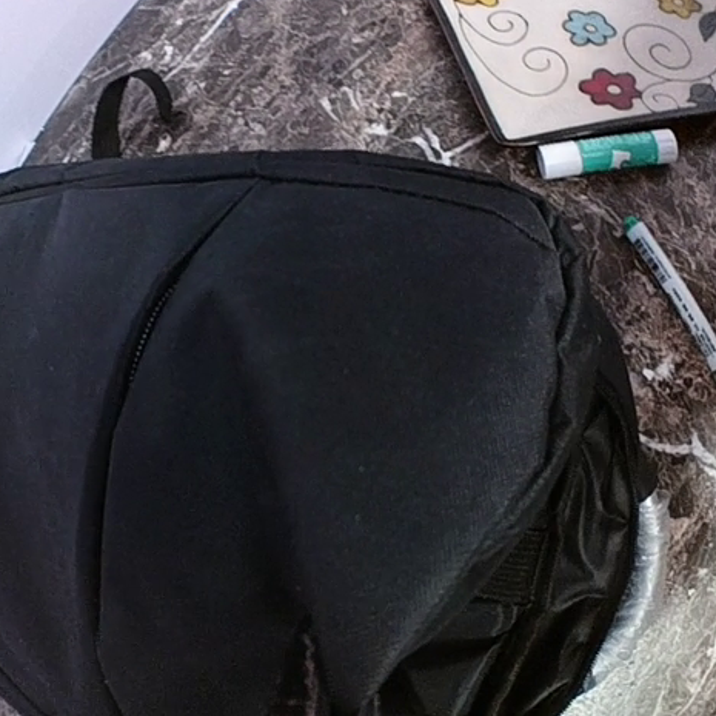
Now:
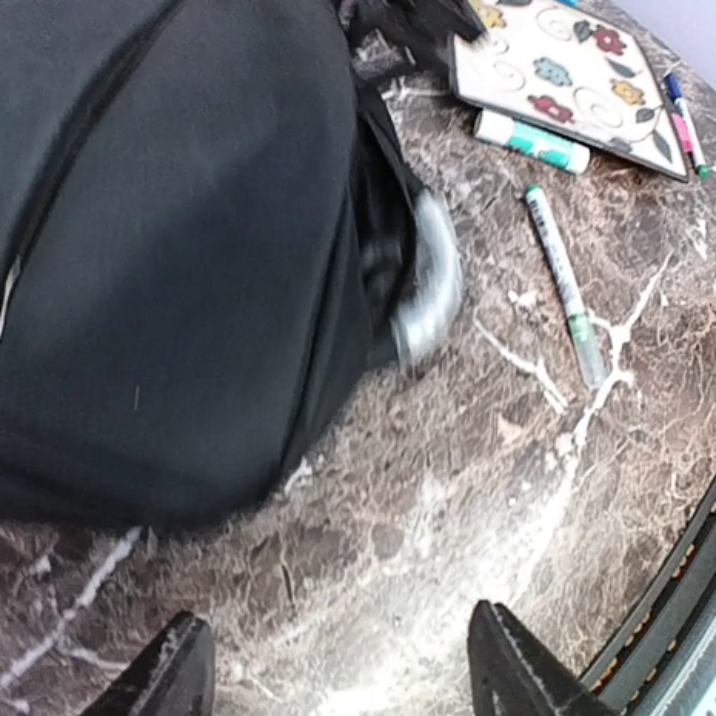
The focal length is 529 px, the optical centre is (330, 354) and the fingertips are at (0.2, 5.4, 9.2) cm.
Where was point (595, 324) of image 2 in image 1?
out of view
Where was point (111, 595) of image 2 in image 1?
out of view
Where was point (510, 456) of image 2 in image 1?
[682, 551]
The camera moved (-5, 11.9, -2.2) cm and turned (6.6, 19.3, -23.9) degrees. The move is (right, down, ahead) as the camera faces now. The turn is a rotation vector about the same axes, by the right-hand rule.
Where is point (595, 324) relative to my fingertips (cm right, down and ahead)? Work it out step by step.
Match in image 1: out of view, so can't triangulate
Depth by eye ≈ 29.0 cm
Right of the camera ≈ 15.9 cm
Down from the camera ≈ -1.8 cm
Offset = (right, down, depth) - fingertips = (15.9, -1.8, 29.0) - (0.2, 5.4, 9.2) = (15.7, -7.2, 19.8) cm
If I closed now, would that point be between the fingertips? no
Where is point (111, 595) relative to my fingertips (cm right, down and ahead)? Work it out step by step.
Match in image 1: out of view, so can't triangulate
Depth by eye ≈ 20.4 cm
Right of the camera ≈ -9.7 cm
Down from the camera ≈ 10.7 cm
Offset = (right, down, depth) - fingertips = (-9.7, 10.7, 20.4) - (0.2, 5.4, 9.2) = (-9.9, 5.3, 11.2) cm
If I closed now, would that point be between the fingertips? no
